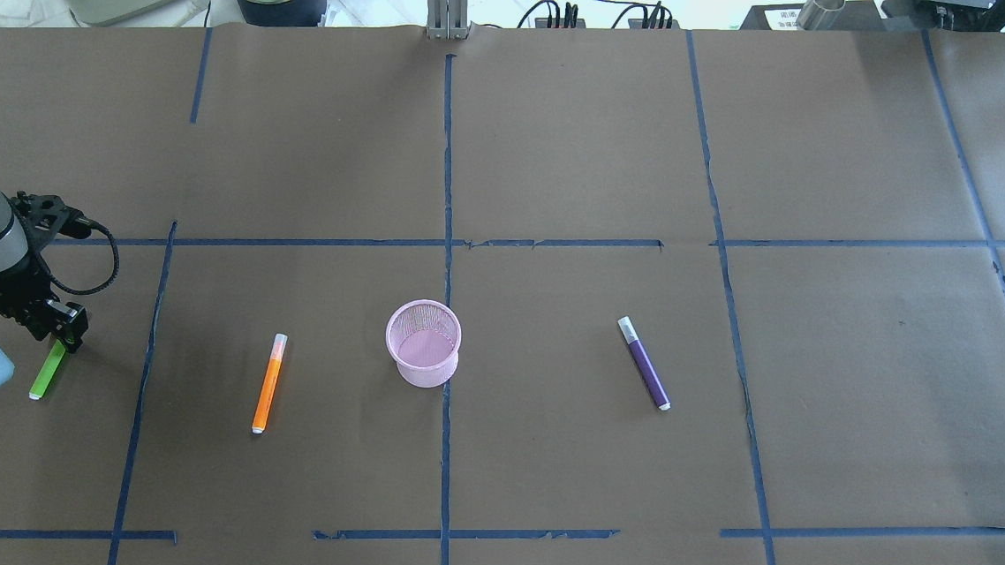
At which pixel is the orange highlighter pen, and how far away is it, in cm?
(265, 400), 80.3 cm
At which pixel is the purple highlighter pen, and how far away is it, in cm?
(643, 363), 82.7 cm
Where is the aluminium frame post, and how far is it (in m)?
(447, 18), 0.996 m
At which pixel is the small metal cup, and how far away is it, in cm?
(816, 14), 107.5 cm
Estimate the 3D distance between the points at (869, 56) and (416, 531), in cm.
104.7
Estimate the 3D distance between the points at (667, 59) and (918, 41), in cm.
42.7
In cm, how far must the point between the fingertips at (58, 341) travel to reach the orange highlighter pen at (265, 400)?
29.8
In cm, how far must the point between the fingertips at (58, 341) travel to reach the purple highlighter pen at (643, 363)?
78.6
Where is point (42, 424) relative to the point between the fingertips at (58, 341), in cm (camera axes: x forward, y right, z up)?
-3.3, 0.1, -10.6
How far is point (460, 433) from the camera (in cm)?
79.6
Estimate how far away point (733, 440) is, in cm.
79.8
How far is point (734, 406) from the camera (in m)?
0.82
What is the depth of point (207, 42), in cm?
102.1
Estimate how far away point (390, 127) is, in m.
0.97
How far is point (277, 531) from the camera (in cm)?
75.8
